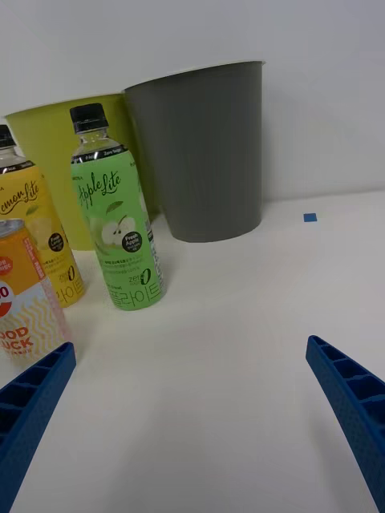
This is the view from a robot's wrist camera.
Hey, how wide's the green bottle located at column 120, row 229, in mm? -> Around 61 mm, I'd say.
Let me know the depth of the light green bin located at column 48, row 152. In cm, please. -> About 45.9 cm.
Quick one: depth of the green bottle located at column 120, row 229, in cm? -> 30.3 cm or so.
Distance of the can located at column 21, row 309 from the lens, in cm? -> 23.1 cm.
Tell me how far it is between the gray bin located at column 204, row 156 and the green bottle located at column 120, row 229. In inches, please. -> Around 7.0 in, point to point.
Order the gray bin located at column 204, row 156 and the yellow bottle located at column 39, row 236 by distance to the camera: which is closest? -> The nearer one is the yellow bottle.
